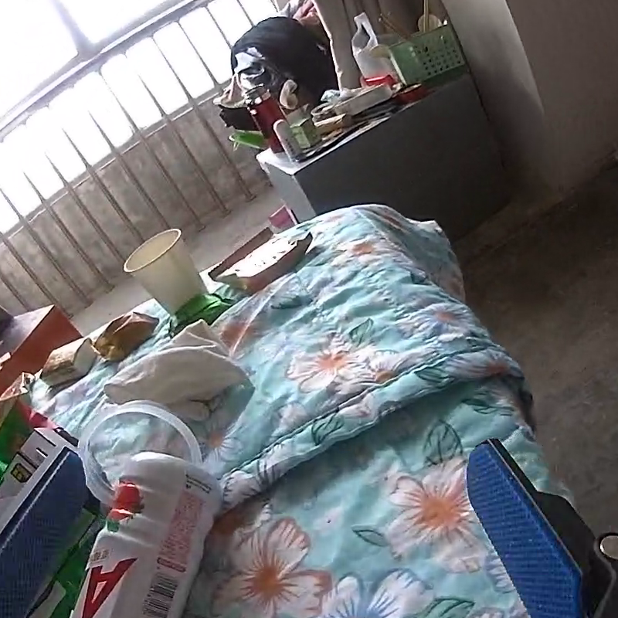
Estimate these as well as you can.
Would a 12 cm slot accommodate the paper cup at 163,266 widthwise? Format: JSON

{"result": true}

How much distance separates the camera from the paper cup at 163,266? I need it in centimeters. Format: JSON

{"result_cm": 49.7}

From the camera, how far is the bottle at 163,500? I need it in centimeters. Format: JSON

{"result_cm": 25.1}

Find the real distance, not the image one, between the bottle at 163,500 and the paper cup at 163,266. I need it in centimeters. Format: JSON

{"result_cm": 29.7}

